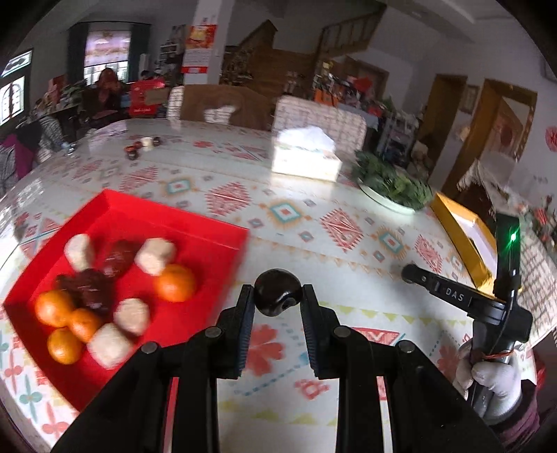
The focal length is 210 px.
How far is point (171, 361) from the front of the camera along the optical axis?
6.4 centimetres

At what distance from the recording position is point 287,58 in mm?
3037

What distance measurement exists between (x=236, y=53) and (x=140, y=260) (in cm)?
390.9

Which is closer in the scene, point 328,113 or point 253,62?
point 328,113

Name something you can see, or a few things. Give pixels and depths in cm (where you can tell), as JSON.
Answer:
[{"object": "red tray", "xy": [209, 237], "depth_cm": 24.1}, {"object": "dark round fruit", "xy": [277, 291], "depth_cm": 11.3}, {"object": "yellow box", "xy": [463, 237]}]

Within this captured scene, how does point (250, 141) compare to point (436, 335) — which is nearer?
point (436, 335)

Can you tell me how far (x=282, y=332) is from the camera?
7.22 inches

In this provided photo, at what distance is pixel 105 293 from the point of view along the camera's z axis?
0.479ft

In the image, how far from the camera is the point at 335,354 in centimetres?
7.0

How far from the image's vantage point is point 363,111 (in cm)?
233.5

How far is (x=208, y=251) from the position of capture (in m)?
0.234

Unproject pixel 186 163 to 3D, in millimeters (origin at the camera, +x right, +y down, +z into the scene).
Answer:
(-186, -146, 392)

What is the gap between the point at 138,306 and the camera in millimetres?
148

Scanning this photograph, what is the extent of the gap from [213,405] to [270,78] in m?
4.058

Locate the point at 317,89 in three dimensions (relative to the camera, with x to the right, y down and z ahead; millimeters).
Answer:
(480, -1766, 2135)

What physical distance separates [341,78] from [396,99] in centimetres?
207.2

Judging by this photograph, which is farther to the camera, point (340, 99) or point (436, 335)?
point (340, 99)

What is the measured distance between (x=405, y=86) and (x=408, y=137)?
57.08 inches
